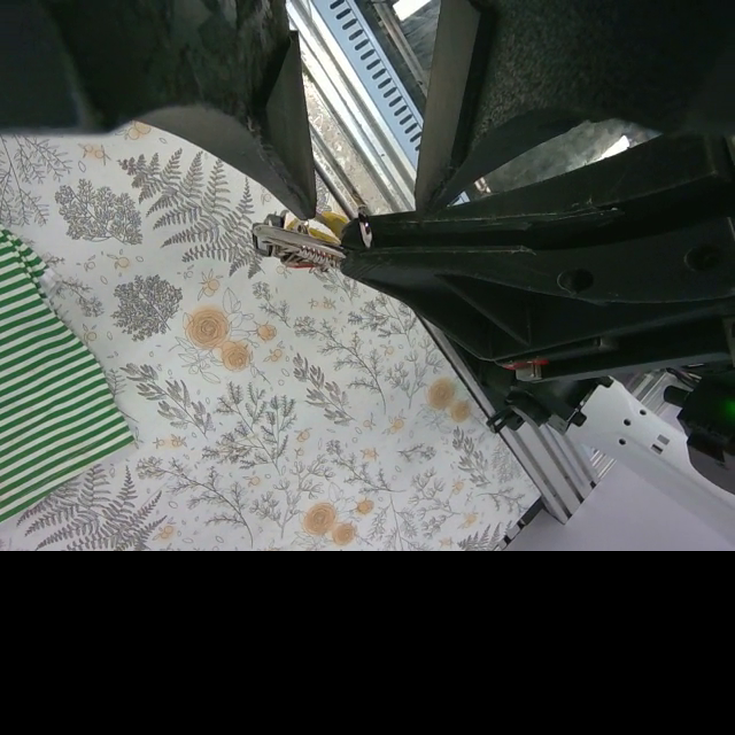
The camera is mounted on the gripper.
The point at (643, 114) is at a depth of 3.4 centimetres.
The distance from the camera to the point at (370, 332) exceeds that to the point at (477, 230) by 35.0 centimetres.
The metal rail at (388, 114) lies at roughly 48.2 centimetres from the camera.
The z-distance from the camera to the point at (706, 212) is 13.3 centimetres.
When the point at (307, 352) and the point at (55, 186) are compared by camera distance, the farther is the point at (307, 352).
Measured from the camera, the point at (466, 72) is 7.4 centimetres away.
